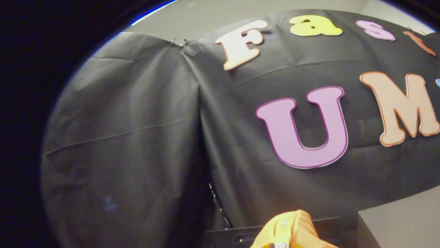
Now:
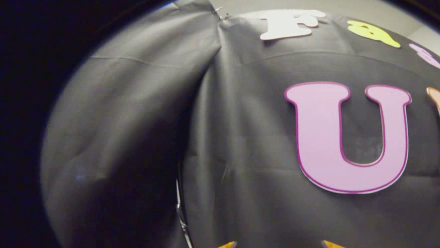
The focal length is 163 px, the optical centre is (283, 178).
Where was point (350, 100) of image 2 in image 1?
[297, 108]
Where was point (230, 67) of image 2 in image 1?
[214, 97]
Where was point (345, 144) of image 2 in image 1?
[302, 138]
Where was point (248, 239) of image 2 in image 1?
[261, 207]
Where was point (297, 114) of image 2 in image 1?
[267, 126]
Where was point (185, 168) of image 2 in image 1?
[213, 175]
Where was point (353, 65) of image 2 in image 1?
[295, 77]
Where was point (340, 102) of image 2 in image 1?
[291, 111]
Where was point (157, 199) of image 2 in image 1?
[203, 196]
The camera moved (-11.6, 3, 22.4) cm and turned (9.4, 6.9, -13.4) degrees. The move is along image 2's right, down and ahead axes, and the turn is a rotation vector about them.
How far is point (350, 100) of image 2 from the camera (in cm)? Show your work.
In image 1: (297, 108)
Lens distortion: too large to triangulate
Depth by eye ≈ 31.2 cm
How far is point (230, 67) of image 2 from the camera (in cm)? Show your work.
In image 1: (214, 97)
Lens distortion: too large to triangulate
Depth by eye ≈ 32.5 cm
